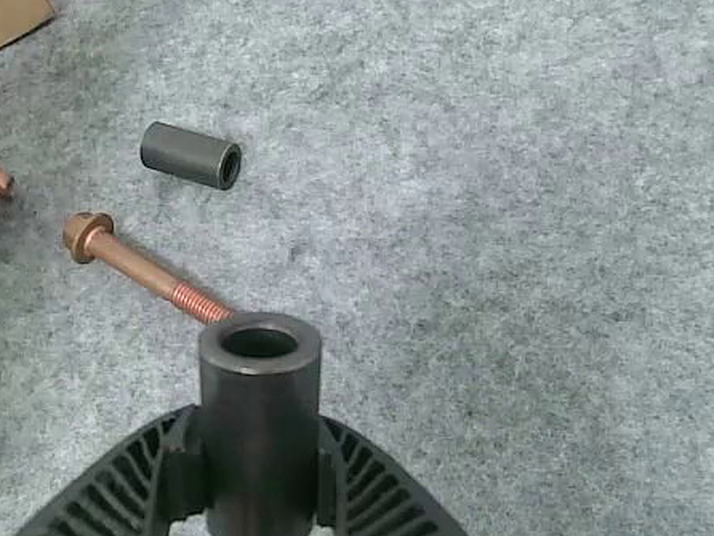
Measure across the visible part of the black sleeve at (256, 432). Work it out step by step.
True span ≈ 2.0 cm
Opposite edges: (199, 432), (317, 434)
Apparent span = √((317 - 199)² + (434 - 432)²) = 118 px
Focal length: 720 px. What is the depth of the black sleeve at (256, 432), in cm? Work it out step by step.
Depth = focal length × true span / apparent span = 720 × 2.0 / 118 = 12.2 cm
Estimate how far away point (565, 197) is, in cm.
25.3
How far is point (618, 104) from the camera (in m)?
0.263
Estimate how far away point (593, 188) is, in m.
0.253
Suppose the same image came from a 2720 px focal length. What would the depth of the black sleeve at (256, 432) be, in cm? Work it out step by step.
Depth = focal length × true span / apparent span = 2720 × 2.0 / 118 = 46.1 cm
